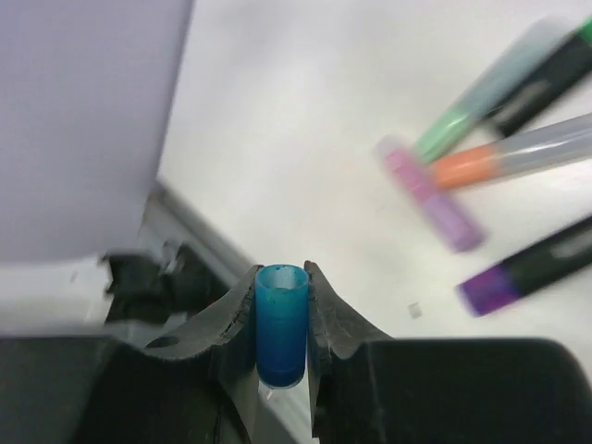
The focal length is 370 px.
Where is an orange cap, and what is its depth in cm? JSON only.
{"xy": [457, 170], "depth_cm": 26.0}
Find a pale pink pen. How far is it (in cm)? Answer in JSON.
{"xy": [449, 219], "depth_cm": 26.5}
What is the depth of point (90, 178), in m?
0.651
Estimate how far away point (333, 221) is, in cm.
36.7
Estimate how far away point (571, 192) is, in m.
0.224
